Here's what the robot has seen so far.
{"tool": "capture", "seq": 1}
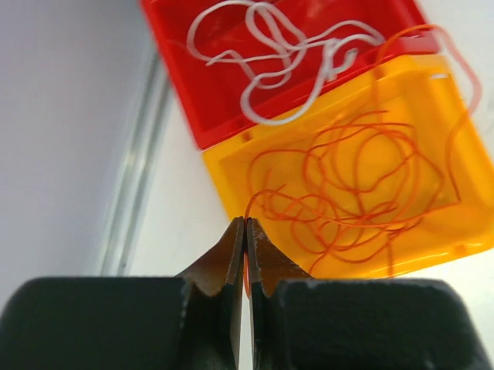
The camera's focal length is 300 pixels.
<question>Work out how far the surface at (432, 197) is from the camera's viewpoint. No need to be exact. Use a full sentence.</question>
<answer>The scene depth at the surface at (432, 197) is 24 cm.</answer>
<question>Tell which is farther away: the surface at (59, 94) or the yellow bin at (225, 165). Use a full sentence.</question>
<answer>For the surface at (59, 94) versus the yellow bin at (225, 165), the deeper object is the surface at (59, 94).</answer>
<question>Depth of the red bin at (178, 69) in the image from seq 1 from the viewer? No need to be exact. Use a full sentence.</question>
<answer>The distance between the camera and the red bin at (178, 69) in the image from seq 1 comes out to 21 cm.</answer>
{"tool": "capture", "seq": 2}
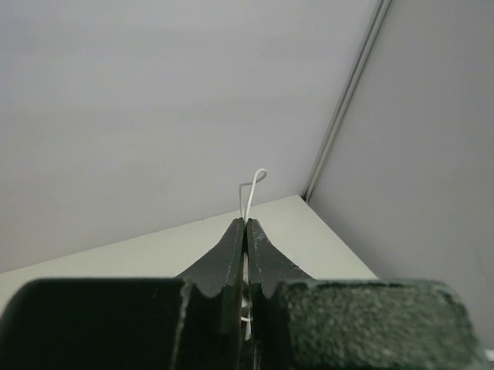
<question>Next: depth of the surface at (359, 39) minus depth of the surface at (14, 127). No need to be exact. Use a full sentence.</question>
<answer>Subtracting the depth of the surface at (14, 127) from that of the surface at (359, 39) gives 30 cm.</answer>
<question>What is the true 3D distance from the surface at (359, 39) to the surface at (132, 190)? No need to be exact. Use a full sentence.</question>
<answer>The vector from the surface at (359, 39) to the surface at (132, 190) has a length of 75 cm.</answer>
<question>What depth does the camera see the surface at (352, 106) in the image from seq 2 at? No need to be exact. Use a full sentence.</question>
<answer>The surface at (352, 106) in the image from seq 2 has a depth from the camera of 96 cm.</answer>
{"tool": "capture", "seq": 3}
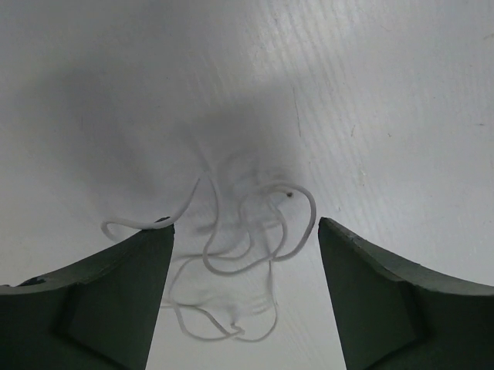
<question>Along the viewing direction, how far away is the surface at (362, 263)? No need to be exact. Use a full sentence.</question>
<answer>Relative to the camera, the surface at (362, 263) sits at a depth of 9 cm.</answer>
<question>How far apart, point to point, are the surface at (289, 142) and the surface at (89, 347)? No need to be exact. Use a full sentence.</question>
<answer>The surface at (289, 142) and the surface at (89, 347) are 12 cm apart.</answer>
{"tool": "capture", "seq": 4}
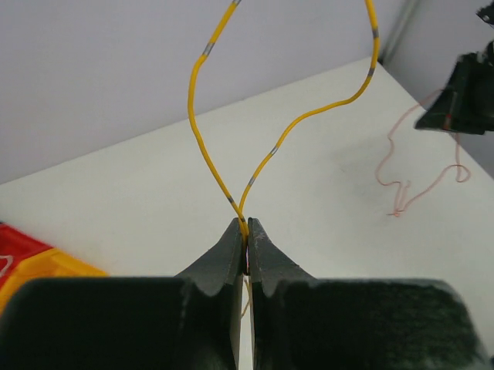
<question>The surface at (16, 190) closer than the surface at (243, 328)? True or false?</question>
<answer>false</answer>
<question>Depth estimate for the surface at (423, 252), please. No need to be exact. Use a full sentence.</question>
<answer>The camera sees the surface at (423, 252) at a depth of 58 cm.</answer>
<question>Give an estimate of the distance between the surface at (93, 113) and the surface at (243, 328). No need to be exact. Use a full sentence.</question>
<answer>The segment joining the surface at (93, 113) and the surface at (243, 328) has a length of 62 cm.</answer>
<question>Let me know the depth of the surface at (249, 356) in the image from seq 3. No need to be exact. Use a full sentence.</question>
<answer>The surface at (249, 356) in the image from seq 3 sits 23 cm from the camera.</answer>
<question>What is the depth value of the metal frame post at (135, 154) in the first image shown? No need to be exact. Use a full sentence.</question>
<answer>Relative to the camera, the metal frame post at (135, 154) in the first image shown sits at a depth of 34 cm.</answer>
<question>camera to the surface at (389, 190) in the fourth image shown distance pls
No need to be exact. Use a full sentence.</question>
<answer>The range from the camera to the surface at (389, 190) in the fourth image shown is 65 cm.</answer>
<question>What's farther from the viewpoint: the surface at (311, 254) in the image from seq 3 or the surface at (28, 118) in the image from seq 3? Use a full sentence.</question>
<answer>Of the surface at (311, 254) in the image from seq 3 and the surface at (28, 118) in the image from seq 3, the one sitting further away is the surface at (311, 254) in the image from seq 3.</answer>
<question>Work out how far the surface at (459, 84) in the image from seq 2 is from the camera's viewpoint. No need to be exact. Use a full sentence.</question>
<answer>The estimated depth of the surface at (459, 84) in the image from seq 2 from the camera is 70 cm.</answer>
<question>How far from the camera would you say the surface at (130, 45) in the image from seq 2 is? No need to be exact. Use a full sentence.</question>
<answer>The camera is separated from the surface at (130, 45) in the image from seq 2 by 56 cm.</answer>
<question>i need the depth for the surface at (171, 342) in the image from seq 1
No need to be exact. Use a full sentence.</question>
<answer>The range from the camera to the surface at (171, 342) in the image from seq 1 is 3 cm.</answer>
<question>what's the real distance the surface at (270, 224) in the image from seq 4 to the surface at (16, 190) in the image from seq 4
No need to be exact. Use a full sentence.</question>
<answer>From the surface at (270, 224) in the image from seq 4 to the surface at (16, 190) in the image from seq 4 it is 54 cm.</answer>
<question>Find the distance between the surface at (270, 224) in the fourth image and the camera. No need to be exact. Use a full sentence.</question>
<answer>The surface at (270, 224) in the fourth image sits 61 cm from the camera.</answer>
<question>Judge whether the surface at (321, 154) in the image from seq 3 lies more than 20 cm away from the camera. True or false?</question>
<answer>false</answer>
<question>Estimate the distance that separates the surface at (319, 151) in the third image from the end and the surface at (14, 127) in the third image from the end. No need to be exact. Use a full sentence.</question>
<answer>The surface at (319, 151) in the third image from the end and the surface at (14, 127) in the third image from the end are 87 cm apart.</answer>
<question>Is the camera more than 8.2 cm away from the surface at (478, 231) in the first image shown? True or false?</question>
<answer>true</answer>
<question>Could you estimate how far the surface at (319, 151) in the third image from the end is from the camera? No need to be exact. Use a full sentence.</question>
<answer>The surface at (319, 151) in the third image from the end is at a depth of 109 cm.</answer>
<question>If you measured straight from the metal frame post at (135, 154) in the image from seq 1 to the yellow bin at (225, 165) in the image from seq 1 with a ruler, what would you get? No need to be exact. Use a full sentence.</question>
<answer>Measured point to point, the metal frame post at (135, 154) in the image from seq 1 and the yellow bin at (225, 165) in the image from seq 1 are 17 cm apart.</answer>
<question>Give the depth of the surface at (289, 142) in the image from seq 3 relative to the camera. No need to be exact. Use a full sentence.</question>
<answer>The surface at (289, 142) in the image from seq 3 is at a depth of 15 cm.</answer>
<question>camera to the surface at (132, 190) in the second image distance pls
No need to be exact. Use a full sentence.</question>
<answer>In camera coordinates, the surface at (132, 190) in the second image has a depth of 77 cm.</answer>
